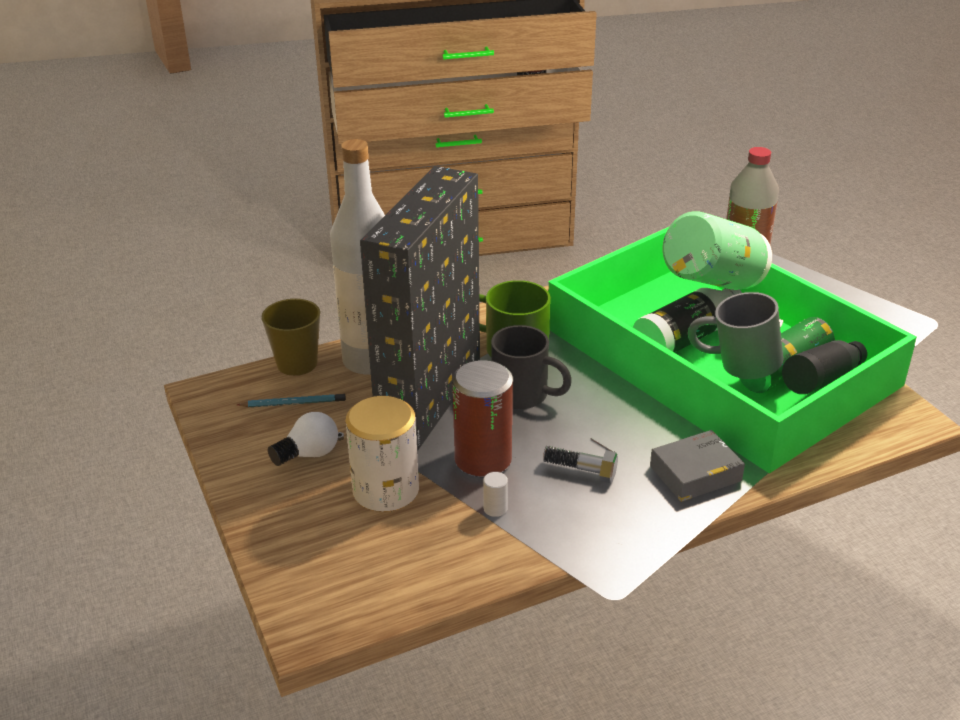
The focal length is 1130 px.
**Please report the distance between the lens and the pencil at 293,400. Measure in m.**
Approximately 1.40 m

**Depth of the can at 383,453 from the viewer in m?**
Approximately 1.19 m

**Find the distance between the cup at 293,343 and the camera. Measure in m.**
Approximately 1.41 m

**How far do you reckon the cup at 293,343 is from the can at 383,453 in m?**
Approximately 0.28 m

